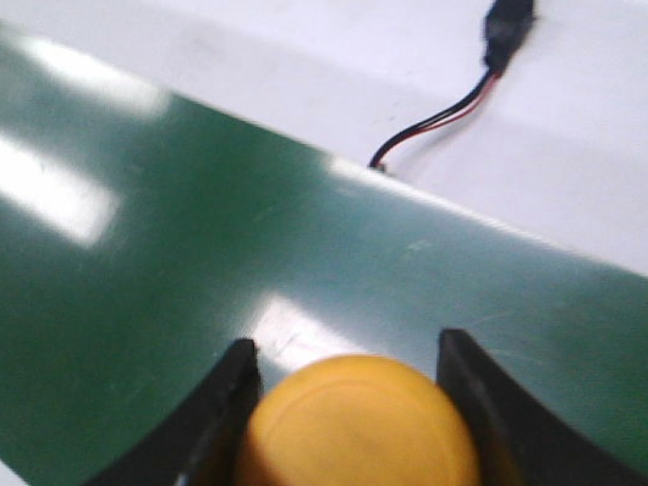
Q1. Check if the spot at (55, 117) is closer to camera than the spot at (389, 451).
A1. no

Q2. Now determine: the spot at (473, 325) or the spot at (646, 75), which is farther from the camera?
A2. spot at (646, 75)

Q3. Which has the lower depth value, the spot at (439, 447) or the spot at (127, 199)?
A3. spot at (439, 447)

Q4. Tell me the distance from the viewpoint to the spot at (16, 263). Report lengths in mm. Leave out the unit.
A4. 245

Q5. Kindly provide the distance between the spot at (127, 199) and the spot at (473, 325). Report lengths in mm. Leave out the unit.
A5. 141

